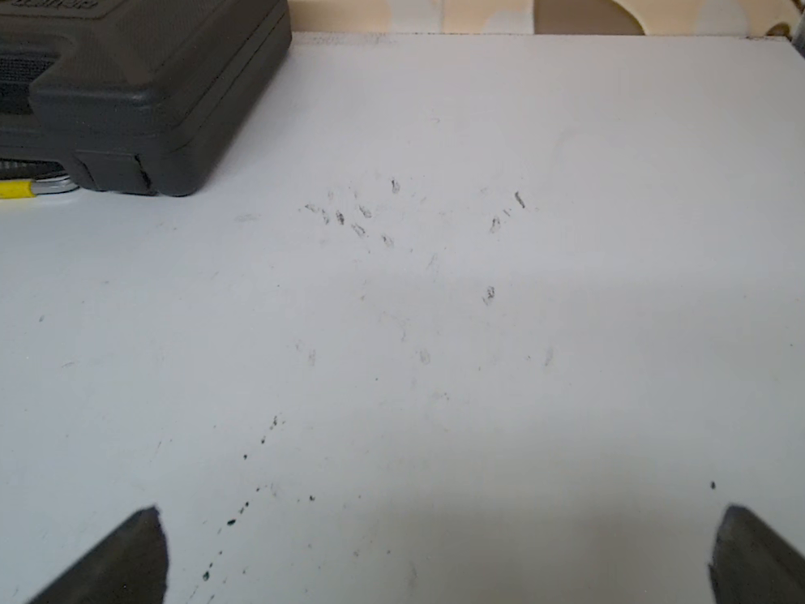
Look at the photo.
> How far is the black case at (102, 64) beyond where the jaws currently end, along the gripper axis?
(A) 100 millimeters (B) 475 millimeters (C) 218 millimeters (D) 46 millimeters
C
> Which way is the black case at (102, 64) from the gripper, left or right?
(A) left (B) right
A
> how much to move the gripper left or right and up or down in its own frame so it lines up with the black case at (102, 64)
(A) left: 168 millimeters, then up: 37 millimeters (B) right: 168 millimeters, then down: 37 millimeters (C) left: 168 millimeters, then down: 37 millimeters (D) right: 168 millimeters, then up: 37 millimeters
A
